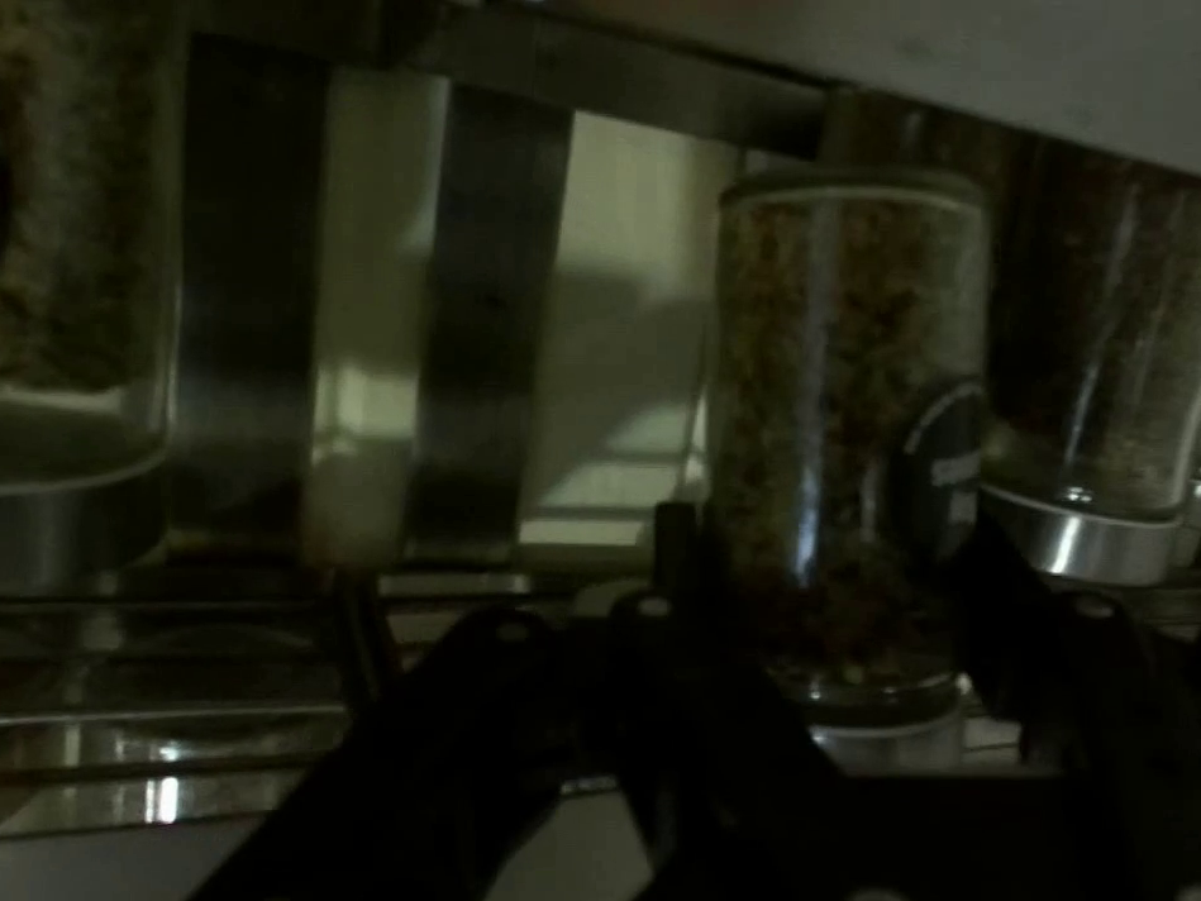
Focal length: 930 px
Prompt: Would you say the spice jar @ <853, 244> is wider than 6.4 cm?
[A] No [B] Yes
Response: [A] No

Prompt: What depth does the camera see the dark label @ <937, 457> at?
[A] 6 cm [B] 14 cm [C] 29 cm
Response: [B] 14 cm

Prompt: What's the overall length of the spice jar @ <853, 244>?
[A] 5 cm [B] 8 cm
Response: [B] 8 cm

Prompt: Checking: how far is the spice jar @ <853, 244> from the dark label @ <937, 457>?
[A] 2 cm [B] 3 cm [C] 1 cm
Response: [B] 3 cm

